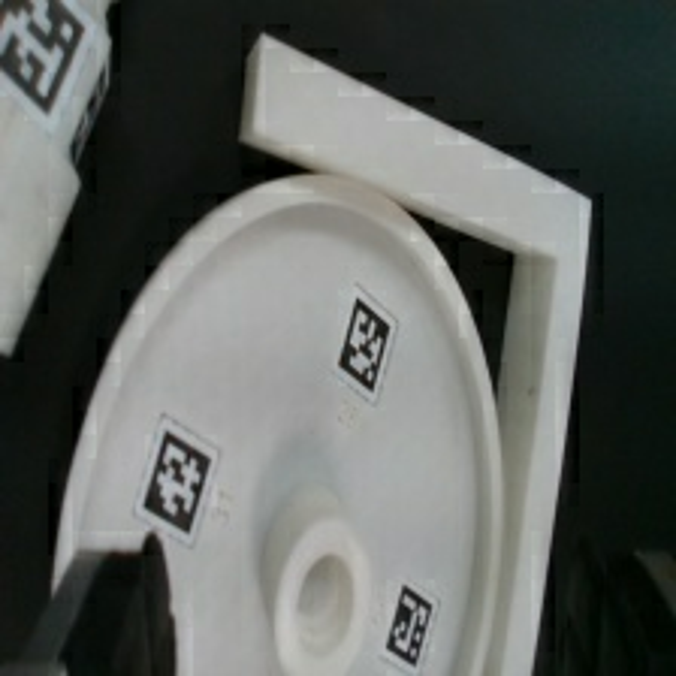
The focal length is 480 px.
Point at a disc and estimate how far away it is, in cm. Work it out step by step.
Position in the image: (300, 405)
Edge pixels: (86, 425), (496, 425)
Size in pixels = 496 − 86 = 410 px
Physical size ≈ 18.3 cm
Distance from the camera = focal length × physical size / size in pixels = 480 × 18.3 / 410 = 21.4 cm
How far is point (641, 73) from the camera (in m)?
0.284
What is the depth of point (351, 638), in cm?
20.7
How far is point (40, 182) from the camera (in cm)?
14.5
